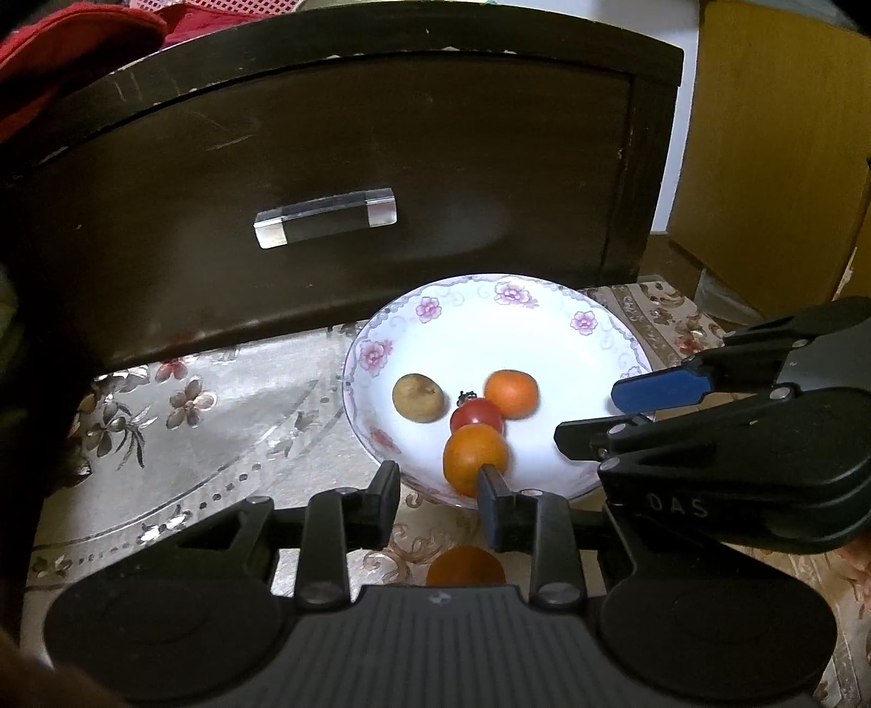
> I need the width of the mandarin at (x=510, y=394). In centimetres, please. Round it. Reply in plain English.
The width of the mandarin at (x=510, y=394) is 3 centimeters.
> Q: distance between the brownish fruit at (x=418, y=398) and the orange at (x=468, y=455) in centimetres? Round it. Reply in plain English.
The orange at (x=468, y=455) lies at a distance from the brownish fruit at (x=418, y=398) of about 6 centimeters.
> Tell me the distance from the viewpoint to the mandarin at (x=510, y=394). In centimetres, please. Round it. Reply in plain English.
From the lens, the mandarin at (x=510, y=394) is about 21 centimeters away.
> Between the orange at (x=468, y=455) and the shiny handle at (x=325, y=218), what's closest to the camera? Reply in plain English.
Comparing how far the orange at (x=468, y=455) and the shiny handle at (x=325, y=218) are from the camera, the nearer is the orange.
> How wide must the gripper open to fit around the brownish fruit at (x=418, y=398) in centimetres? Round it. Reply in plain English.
Side to side, the width of the brownish fruit at (x=418, y=398) is about 3 centimeters.
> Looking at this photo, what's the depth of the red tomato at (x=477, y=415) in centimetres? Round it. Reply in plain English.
From the look of it, the red tomato at (x=477, y=415) is 20 centimeters from the camera.
